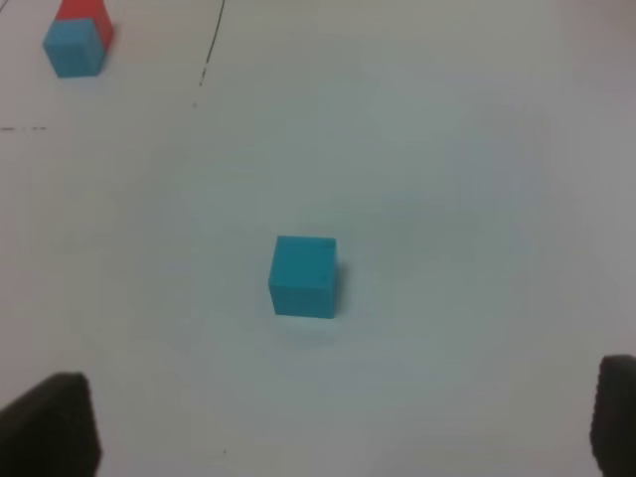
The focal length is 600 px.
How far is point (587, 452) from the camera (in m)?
0.350
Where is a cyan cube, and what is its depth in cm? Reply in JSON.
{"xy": [303, 275], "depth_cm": 38.5}
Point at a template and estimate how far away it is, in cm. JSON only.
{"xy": [75, 39], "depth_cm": 55.4}
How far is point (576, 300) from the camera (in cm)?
41.4
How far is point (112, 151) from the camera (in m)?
0.519
